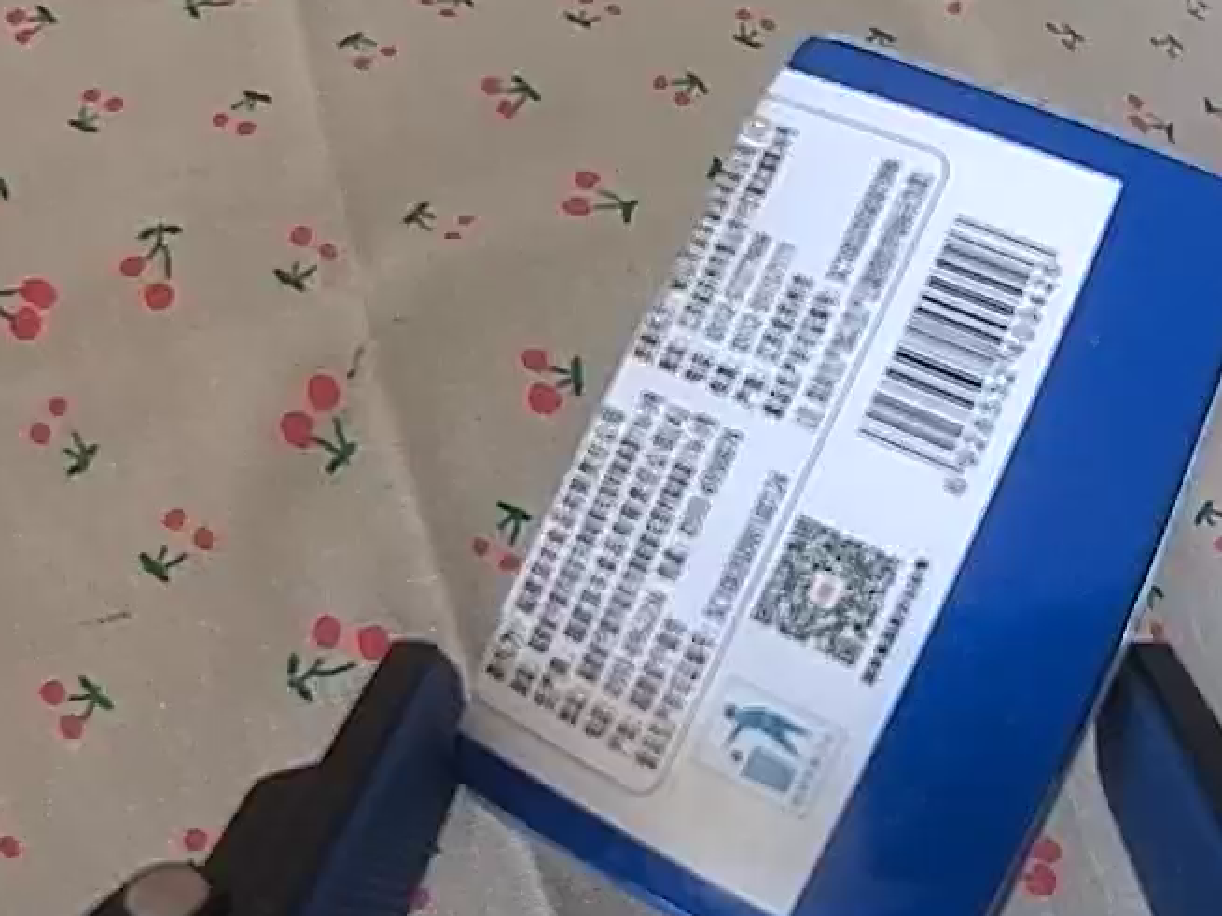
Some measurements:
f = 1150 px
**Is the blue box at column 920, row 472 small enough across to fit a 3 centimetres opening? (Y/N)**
N

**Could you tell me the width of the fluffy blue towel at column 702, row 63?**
This photo doesn't show any fluffy blue towel.

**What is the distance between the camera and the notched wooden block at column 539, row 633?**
There isn't a notched wooden block in this view.

